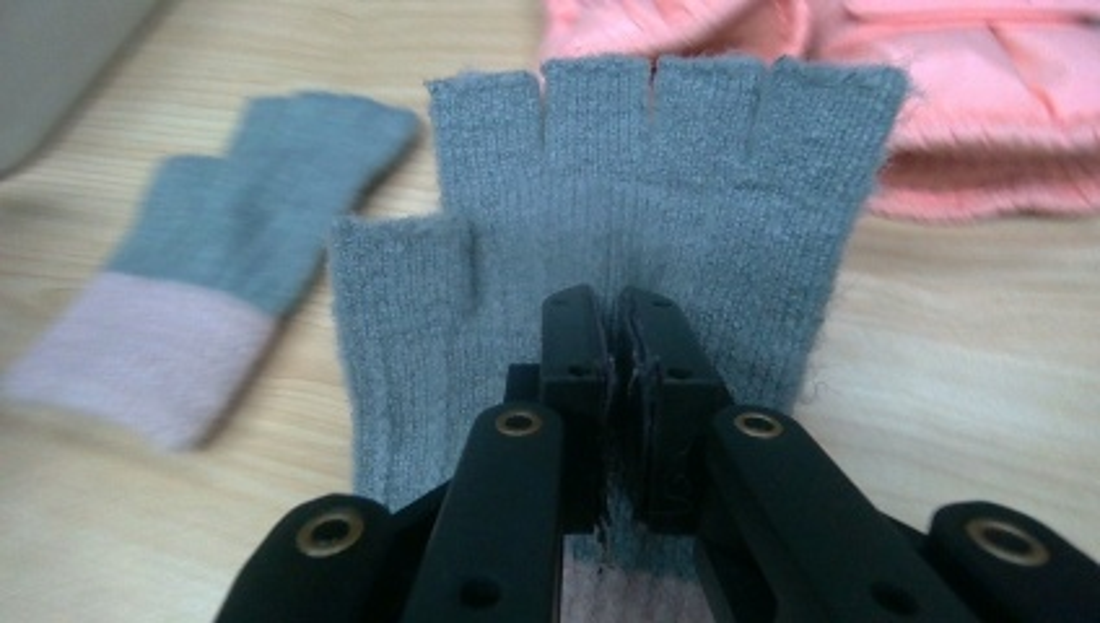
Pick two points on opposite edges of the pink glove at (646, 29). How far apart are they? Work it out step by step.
Real size ≈ 9.2 cm
Edges: (546, 29), (808, 29)
Apparent size = 808 - 546 = 262 px
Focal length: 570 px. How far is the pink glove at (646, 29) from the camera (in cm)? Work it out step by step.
Distance from the camera = focal length · real size / apparent size = 570 · 9.2 / 262 = 20.0 cm
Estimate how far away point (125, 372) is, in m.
0.185
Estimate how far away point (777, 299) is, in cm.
9.7
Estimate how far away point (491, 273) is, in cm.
10.0
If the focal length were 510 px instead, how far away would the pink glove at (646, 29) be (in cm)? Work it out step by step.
Distance from the camera = focal length · real size / apparent size = 510 · 9.2 / 262 = 17.9 cm
